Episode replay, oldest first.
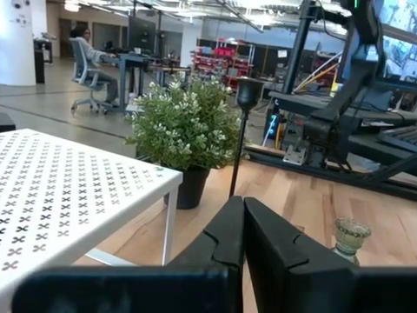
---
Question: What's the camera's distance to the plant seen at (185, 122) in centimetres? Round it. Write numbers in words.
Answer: Forty-one centimetres.

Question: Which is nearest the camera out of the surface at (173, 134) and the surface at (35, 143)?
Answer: The surface at (35, 143).

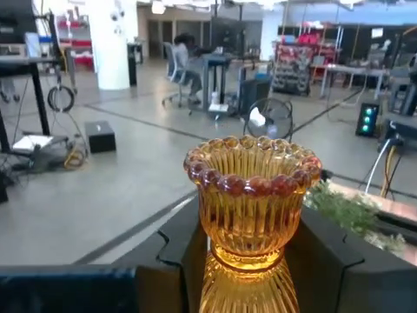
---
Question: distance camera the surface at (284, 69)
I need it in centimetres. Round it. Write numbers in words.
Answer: Five hundred thirty-nine centimetres.

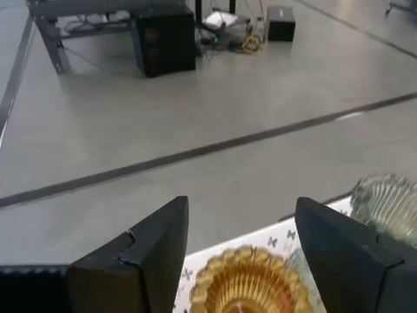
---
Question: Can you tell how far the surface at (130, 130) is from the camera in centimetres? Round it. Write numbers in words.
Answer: One hundred eighty-nine centimetres.

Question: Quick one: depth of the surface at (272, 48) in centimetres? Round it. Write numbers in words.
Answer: Two hundred seventy-eight centimetres.

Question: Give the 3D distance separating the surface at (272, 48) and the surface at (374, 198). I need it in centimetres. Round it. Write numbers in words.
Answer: Two hundred ninety-three centimetres.

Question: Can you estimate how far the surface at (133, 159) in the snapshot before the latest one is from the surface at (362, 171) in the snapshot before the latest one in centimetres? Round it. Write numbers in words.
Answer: Two hundred thirty-seven centimetres.

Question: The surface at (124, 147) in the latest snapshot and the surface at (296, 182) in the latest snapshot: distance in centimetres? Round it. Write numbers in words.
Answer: One hundred five centimetres.

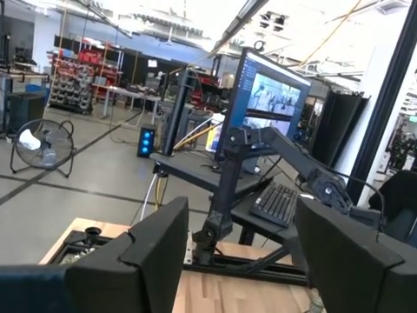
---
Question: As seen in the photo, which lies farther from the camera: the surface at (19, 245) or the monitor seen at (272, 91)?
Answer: The surface at (19, 245).

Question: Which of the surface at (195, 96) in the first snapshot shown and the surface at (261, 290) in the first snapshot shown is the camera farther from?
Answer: The surface at (195, 96) in the first snapshot shown.

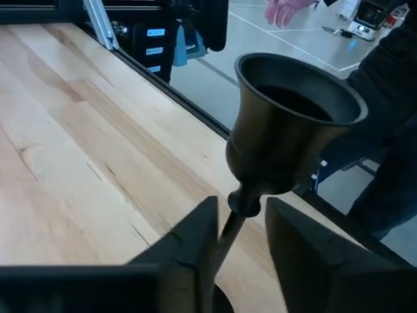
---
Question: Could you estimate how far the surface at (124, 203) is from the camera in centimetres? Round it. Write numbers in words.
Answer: Twenty-three centimetres.

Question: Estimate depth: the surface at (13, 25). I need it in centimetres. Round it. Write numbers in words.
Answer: Forty-two centimetres.

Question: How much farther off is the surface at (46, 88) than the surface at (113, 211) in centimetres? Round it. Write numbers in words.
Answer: Ten centimetres.

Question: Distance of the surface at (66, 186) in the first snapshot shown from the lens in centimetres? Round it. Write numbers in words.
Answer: Twenty-three centimetres.

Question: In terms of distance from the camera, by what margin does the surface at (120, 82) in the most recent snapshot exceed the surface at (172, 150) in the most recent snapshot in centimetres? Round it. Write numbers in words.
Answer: Eight centimetres.

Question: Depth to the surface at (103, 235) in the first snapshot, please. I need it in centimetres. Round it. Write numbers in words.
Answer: Nineteen centimetres.

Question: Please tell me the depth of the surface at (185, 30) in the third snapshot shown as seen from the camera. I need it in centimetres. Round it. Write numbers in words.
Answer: Two hundred twenty-one centimetres.

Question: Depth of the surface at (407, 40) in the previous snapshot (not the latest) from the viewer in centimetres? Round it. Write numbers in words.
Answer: Sixty-three centimetres.

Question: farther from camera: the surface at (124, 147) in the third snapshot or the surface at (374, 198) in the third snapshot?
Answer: The surface at (124, 147) in the third snapshot.

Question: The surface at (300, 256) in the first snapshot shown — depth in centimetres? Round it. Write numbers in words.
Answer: Six centimetres.

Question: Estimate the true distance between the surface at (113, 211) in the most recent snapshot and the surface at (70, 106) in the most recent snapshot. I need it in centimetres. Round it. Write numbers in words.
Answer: Fifteen centimetres.

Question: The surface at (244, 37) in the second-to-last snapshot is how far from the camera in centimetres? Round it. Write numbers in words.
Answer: Four hundred seventy-five centimetres.

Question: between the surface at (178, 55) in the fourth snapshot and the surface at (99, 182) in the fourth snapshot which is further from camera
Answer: The surface at (178, 55) in the fourth snapshot.

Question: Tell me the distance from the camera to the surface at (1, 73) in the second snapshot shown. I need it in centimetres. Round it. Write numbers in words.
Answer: Two hundred forty-nine centimetres.

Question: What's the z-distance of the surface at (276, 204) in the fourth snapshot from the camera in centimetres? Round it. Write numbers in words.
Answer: One hundred seventeen centimetres.

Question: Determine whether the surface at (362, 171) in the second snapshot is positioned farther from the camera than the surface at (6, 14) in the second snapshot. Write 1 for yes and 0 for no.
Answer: 1

